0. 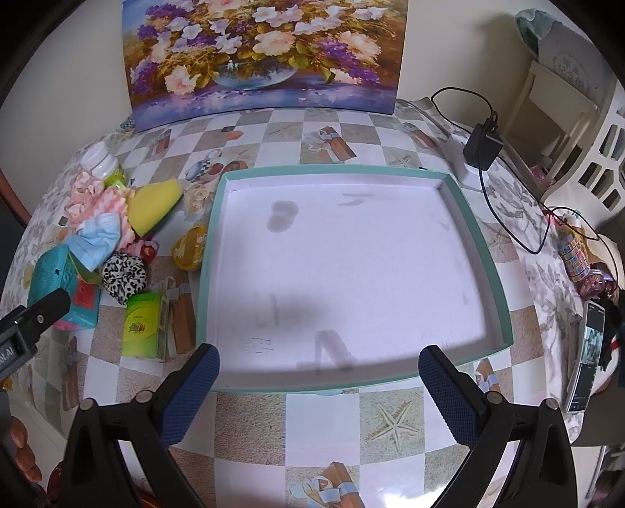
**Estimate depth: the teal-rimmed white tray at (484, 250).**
0.224 m

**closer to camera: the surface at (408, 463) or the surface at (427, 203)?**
the surface at (408, 463)

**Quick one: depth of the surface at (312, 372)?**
0.190 m

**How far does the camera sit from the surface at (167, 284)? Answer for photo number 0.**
0.222 m

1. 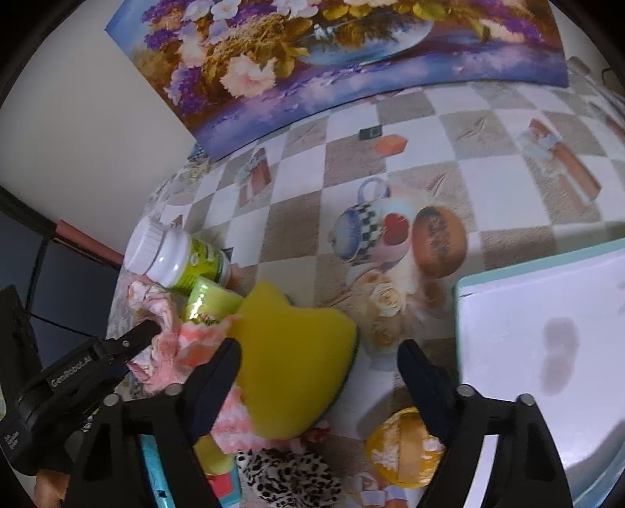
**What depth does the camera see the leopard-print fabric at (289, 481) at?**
0.103 m

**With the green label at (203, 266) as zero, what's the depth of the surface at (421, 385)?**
-0.120 m

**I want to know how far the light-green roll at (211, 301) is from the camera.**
0.183 m

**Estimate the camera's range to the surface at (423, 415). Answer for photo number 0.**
0.174 m

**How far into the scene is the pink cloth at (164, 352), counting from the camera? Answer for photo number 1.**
0.141 m

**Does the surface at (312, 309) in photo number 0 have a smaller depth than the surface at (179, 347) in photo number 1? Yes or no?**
no

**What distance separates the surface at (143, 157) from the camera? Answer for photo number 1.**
0.447 m

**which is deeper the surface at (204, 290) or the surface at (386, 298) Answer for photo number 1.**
the surface at (204, 290)

